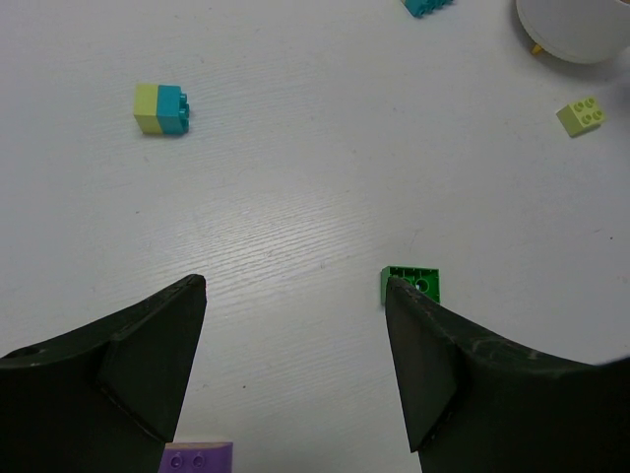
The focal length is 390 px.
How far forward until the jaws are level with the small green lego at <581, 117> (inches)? 11.4
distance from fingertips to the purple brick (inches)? 8.7
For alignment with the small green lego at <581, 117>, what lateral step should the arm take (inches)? right by 11.9
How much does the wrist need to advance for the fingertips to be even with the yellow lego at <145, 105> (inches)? 8.7
